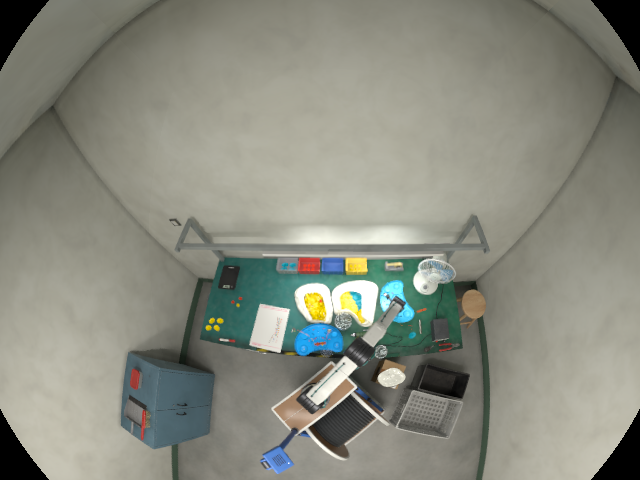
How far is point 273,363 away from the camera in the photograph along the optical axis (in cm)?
195.5

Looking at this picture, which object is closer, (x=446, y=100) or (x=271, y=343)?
(x=446, y=100)

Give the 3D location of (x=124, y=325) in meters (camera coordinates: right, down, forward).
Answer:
(-1.677, 0.734, 1.232)

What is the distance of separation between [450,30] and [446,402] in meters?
2.737

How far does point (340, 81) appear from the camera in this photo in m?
0.661

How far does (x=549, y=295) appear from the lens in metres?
0.934

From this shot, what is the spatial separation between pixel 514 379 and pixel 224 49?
290.1cm

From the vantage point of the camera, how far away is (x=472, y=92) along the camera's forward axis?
23.14 inches

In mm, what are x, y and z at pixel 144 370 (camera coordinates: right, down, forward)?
(-1405, 1045, 1117)

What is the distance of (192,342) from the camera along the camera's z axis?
209.6 centimetres

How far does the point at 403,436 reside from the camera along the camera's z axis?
54.73 inches

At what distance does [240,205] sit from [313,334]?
3.235ft

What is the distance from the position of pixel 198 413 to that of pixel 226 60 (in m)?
2.666

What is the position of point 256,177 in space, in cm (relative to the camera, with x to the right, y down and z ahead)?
(-33.8, -33.3, 109.6)

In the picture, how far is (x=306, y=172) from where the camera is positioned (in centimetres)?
105.8

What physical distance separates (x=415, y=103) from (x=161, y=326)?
8.743 feet

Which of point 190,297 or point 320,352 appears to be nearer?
point 320,352

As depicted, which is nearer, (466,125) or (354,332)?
(466,125)

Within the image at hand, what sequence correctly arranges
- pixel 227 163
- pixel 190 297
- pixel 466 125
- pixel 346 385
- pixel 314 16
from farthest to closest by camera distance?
pixel 190 297 → pixel 346 385 → pixel 227 163 → pixel 466 125 → pixel 314 16

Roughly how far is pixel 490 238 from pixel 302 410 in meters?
1.865

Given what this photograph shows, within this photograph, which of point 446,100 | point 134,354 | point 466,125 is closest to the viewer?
point 446,100

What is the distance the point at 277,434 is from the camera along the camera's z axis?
1515 millimetres

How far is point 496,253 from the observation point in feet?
5.175
